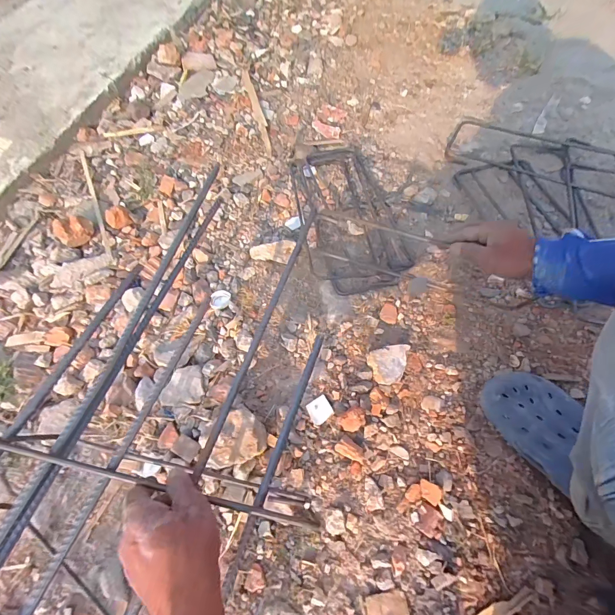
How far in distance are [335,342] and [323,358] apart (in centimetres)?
3.8

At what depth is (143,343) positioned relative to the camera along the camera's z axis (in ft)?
2.01

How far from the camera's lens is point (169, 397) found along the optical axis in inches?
22.21

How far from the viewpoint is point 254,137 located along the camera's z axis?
32.63 inches

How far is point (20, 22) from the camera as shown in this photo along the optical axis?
0.99m

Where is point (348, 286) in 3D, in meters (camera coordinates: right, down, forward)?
(0.076, -0.038, 0.631)

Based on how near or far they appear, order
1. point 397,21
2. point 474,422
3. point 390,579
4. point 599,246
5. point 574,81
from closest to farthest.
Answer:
point 599,246 → point 390,579 → point 474,422 → point 574,81 → point 397,21

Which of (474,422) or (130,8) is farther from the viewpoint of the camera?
(130,8)

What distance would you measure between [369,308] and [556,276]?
287 millimetres

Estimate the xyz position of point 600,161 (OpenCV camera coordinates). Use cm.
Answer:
(62.6, -31.2, 72.8)

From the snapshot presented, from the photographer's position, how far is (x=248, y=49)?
96.0 centimetres

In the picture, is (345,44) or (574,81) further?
(345,44)

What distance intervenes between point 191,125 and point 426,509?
0.94 metres

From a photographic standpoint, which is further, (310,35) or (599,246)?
(310,35)

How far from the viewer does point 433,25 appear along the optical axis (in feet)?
3.62

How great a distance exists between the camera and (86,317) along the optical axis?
63.9 centimetres

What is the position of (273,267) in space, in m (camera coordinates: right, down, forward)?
(-0.067, -0.079, 0.674)

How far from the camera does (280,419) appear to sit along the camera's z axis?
0.53 meters

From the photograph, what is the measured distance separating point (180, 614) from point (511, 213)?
2.625 ft

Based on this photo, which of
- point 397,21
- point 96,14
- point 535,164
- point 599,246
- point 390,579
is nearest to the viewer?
point 599,246

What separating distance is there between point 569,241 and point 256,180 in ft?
1.96

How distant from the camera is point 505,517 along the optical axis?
455mm

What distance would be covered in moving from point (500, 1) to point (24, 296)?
166.3cm
